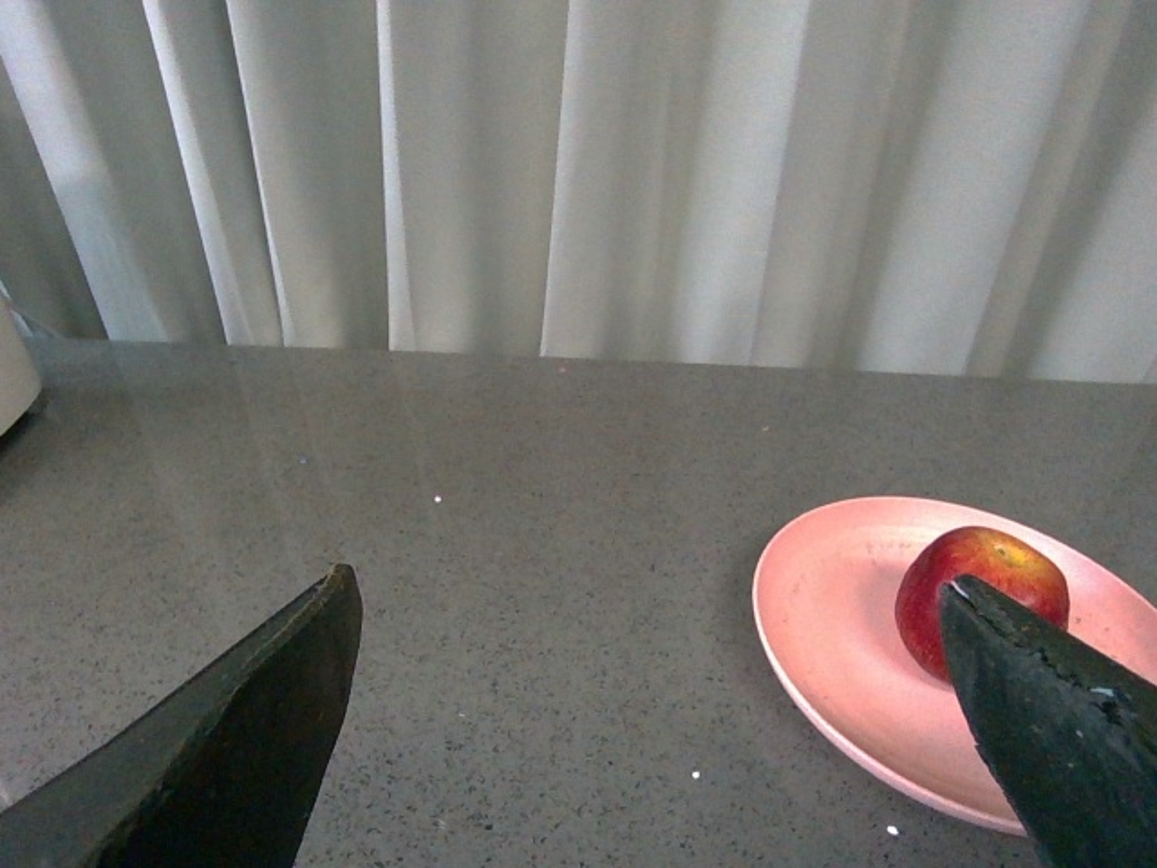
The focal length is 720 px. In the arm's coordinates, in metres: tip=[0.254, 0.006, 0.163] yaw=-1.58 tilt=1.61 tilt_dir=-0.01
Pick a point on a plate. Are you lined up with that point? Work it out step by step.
Plate: at (828, 574)
Spot straight below the gripper: below the picture
Error right in the picture ≈ 0.155 m
Error up in the picture ≈ 0.283 m
Picture right, in the arm's axes = (cos(yaw), sin(yaw)) = (cos(-1.58), sin(-1.58)) = (-0.009, -1.000)
Picture up, in the arm's axes = (-sin(yaw), cos(yaw)) = (1.000, -0.009)
Move = error right × picture right + error up × picture up = 0.155 × (-0.009, -1.000) + 0.283 × (1.000, -0.009) = (0.282, -0.158) m
New position = tip + move = (0.254, 0.006) + (0.282, -0.158) = (0.536, -0.152) m
Length of the move = √(0.282² + (-0.158)²) = 0.323 m
Lined up (within 0.02 m)? 0.323 ≥ 0.02, so no
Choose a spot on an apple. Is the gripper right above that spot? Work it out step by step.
Apple: at (986, 552)
Spot straight below the gripper: below the picture
Error right in the picture ≈ 0.203 m
Error up in the picture ≈ 0.216 m
Picture right, in the arm's axes = (cos(yaw), sin(yaw)) = (cos(-1.58), sin(-1.58)) = (-0.009, -1.000)
Picture up, in the arm's axes = (-sin(yaw), cos(yaw)) = (1.000, -0.009)
Move = error right × picture right + error up × picture up = 0.203 × (-0.009, -1.000) + 0.216 × (1.000, -0.009) = (0.214, -0.205) m
New position = tip + move = (0.254, 0.006) + (0.214, -0.205) = (0.468, -0.199) m
Length of the move = √(0.214² + (-0.205)²) = 0.296 m
Lined up (within 0.02 m)? 0.296 ≥ 0.02, so no
